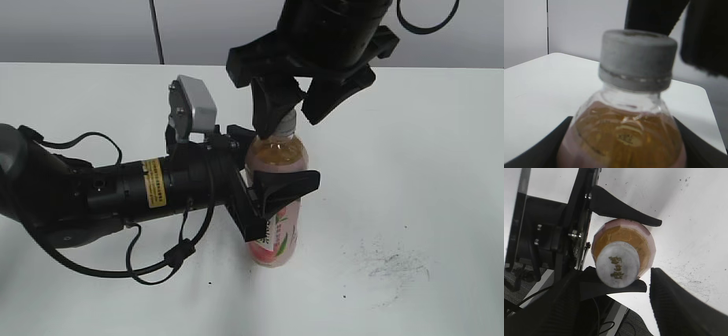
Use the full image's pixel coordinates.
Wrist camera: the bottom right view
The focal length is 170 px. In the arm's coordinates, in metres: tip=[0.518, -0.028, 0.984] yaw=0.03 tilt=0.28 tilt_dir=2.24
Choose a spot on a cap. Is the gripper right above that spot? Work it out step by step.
Cap: pixel (616, 265)
Where the gripper would land: (615, 281)
Gap right in the image: about 0.002 m
Gap up in the image: about 0.015 m
Image right, in the arm's axes = (cos(yaw), sin(yaw)) = (cos(0.03), sin(0.03)) = (1.000, 0.030)
Image up, in the arm's axes = (-sin(yaw), cos(yaw)) = (-0.030, 1.000)
Move = gap right * image right + gap up * image up = 0.002 * (1.000, 0.030) + 0.015 * (-0.030, 1.000) = (0.002, 0.015) m
New position = tip + move = (0.518, -0.028) + (0.002, 0.015) = (0.520, -0.013) m
Length of the move = sqrt(0.002^2 + 0.015^2) = 0.015 m
Lined up (within 0.02 m)? 0.015 < 0.02, so yes
